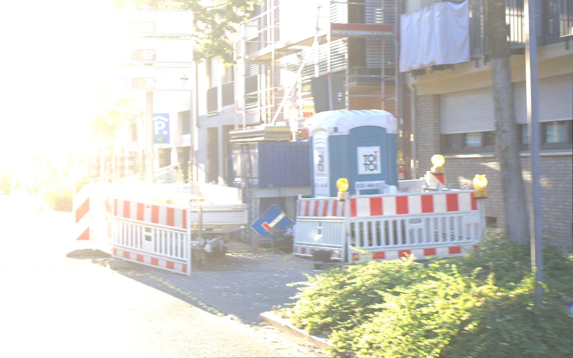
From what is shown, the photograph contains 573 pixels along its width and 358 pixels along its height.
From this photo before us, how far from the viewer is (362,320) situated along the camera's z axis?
8.51 metres

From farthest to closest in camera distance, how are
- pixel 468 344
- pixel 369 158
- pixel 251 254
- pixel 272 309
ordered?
1. pixel 251 254
2. pixel 369 158
3. pixel 272 309
4. pixel 468 344

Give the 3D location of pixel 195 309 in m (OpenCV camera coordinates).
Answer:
(-0.96, 1.44, 11.03)

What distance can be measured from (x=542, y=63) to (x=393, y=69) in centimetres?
568

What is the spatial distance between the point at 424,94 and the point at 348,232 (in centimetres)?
821

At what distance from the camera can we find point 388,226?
49.0 feet

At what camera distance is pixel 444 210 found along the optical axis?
574 inches

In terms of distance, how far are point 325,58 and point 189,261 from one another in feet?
32.2

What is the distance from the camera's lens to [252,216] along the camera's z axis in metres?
15.5

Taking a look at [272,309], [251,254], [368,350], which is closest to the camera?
[368,350]

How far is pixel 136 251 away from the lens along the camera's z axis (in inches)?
590

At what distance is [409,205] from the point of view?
1440 cm

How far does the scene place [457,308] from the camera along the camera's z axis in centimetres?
691

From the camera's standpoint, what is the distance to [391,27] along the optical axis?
22.4 m

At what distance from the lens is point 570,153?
17.5m

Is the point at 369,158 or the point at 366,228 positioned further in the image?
the point at 369,158

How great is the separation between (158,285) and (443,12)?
9.60 m

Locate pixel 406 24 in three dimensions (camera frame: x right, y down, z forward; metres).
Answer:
(2.70, -3.31, 22.61)

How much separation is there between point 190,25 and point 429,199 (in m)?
8.22

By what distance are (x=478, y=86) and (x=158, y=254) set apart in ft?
28.0

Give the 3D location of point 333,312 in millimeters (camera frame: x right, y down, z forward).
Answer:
(416, 1157, 8713)

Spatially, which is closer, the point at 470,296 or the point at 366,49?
the point at 470,296

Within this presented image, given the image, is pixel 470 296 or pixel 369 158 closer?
pixel 470 296
